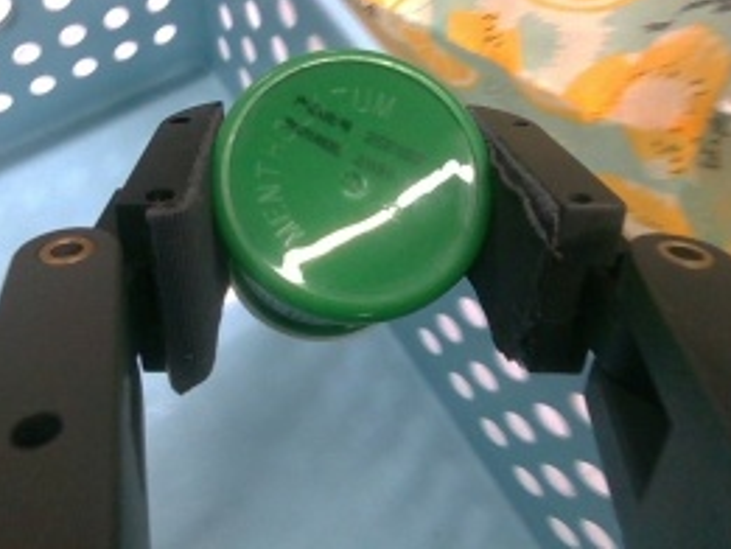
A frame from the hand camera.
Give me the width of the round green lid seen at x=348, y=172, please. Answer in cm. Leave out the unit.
3.9
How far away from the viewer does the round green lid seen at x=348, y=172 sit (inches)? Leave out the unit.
3.3
